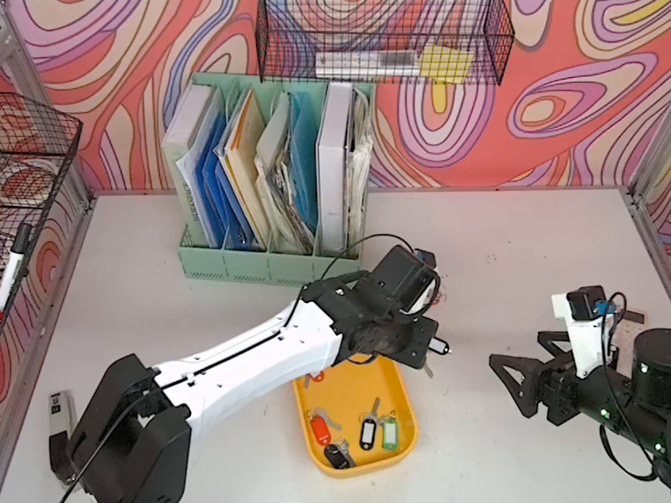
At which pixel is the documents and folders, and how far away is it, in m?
(259, 171), 0.944 m
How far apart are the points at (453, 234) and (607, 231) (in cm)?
31.3
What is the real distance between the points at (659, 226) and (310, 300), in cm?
94.7
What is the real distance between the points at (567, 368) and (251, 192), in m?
0.589
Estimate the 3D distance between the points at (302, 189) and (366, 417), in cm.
39.6
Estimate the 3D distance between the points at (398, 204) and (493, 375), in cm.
59.3
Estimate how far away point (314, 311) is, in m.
0.584
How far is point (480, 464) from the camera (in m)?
0.870
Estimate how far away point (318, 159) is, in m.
0.943
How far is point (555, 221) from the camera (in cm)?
119.0
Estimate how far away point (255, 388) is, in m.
0.518
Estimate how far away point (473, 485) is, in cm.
86.3
